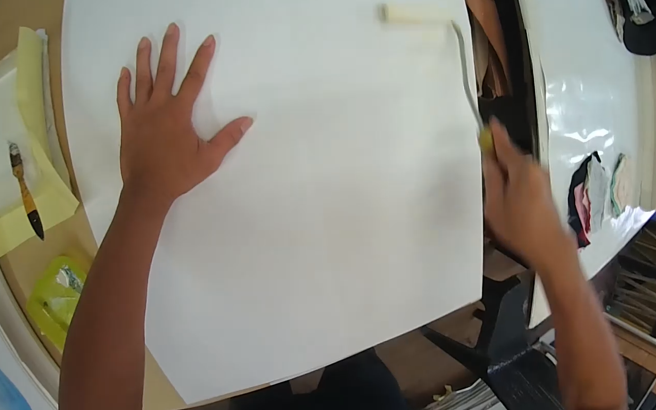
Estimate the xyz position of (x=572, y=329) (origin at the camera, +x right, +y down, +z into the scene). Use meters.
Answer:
(0.229, 0.122, 0.216)

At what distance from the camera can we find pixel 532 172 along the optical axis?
252mm

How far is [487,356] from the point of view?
3.296ft

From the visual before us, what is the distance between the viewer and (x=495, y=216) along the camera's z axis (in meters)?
0.289

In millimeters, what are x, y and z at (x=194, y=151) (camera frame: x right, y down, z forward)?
(-130, -51, 284)

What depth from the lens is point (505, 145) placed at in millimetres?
295

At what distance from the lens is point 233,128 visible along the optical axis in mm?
307

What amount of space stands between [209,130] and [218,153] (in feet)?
0.111

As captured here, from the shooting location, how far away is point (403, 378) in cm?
130.5

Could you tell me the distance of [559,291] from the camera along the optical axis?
22.9 cm

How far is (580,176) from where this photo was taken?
0.440 m

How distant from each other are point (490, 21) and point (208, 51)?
1.377 ft

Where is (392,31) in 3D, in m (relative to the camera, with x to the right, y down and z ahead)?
(0.070, -0.209, 0.332)

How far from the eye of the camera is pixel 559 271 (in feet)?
0.757
